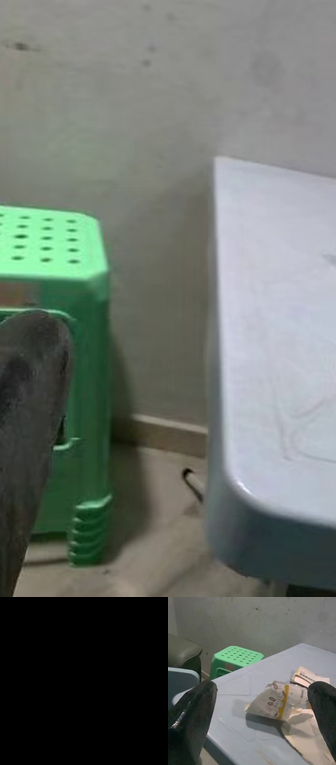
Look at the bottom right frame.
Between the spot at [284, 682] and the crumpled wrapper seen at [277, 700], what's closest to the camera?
The closer one is the crumpled wrapper seen at [277, 700].
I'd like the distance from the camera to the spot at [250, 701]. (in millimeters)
Looks like 301 millimeters.
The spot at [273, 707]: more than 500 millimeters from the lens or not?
no
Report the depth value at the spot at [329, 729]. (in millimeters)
About 76 millimeters.
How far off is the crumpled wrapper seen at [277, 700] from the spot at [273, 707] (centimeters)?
It's about 1.3 centimeters.
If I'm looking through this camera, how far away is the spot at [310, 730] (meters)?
Roughly 0.228 meters from the viewpoint.
